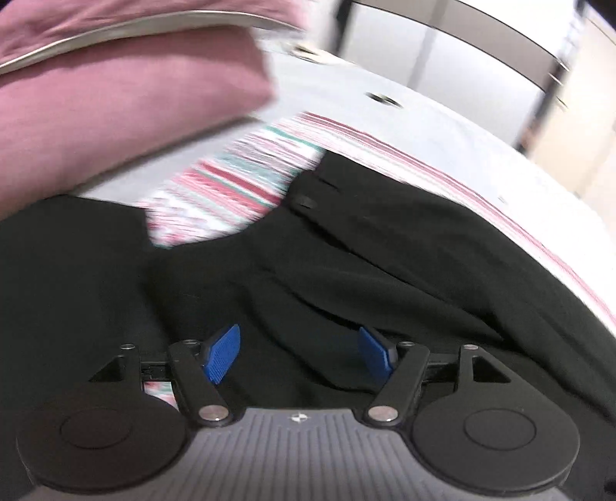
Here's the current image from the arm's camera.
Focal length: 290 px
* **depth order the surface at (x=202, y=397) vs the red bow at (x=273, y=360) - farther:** Red bow not visible
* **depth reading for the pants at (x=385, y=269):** 28.4 centimeters
